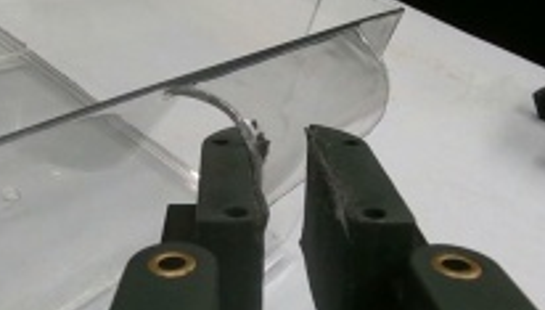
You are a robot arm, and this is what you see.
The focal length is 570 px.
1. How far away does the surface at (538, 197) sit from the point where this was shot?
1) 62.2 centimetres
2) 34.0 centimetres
2)
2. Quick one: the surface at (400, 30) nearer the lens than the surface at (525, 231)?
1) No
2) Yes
1)
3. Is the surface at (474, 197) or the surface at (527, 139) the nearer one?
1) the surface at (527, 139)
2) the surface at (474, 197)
2)
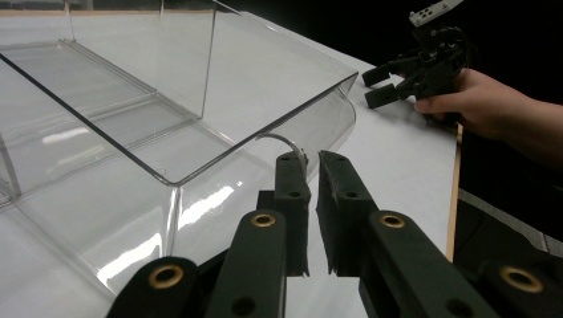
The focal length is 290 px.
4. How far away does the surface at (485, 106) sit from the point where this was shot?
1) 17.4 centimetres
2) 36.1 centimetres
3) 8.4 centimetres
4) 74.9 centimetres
2)
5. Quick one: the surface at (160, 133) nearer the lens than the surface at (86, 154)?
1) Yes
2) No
2)
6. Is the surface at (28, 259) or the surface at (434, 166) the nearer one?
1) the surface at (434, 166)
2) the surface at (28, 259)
2)
